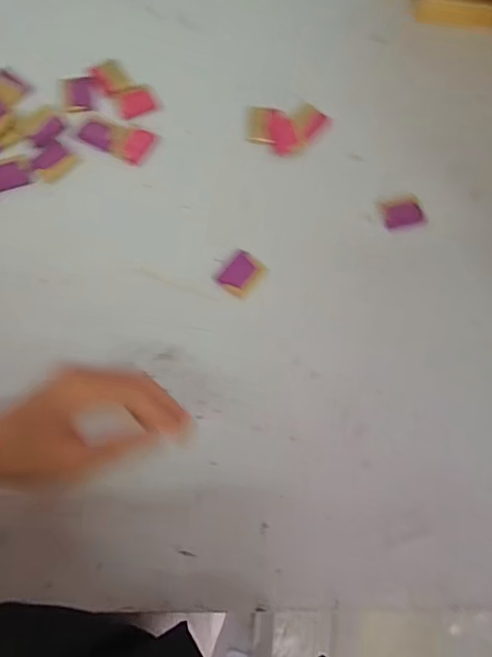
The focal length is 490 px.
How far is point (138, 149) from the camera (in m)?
0.484
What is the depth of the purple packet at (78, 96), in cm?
49.3
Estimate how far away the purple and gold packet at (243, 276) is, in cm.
44.2
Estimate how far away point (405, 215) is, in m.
0.463
